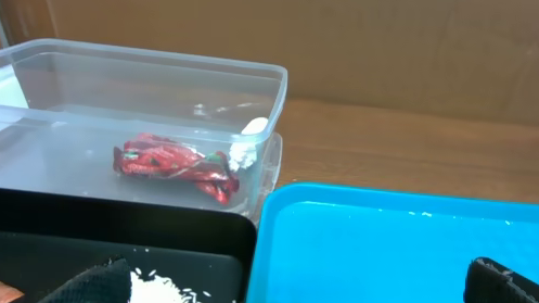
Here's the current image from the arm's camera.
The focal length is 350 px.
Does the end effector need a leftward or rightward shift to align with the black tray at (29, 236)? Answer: left
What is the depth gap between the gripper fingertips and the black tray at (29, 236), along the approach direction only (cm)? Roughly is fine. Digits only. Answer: 16
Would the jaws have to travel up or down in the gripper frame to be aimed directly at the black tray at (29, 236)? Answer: down
